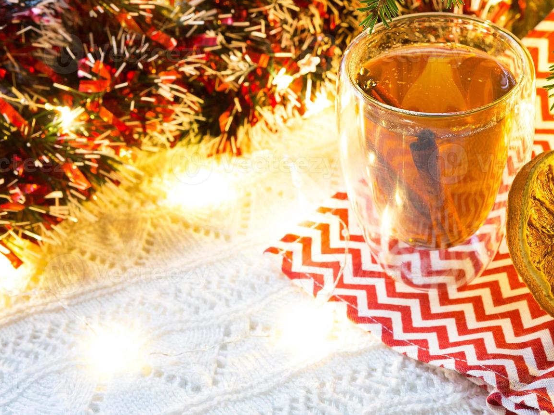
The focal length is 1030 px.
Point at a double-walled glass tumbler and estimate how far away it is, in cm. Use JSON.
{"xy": [434, 155], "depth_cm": 39.3}
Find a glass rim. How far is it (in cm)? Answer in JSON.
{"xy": [443, 15], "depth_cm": 43.1}
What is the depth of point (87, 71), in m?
0.448
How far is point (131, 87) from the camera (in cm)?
46.5
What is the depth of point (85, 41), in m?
0.452
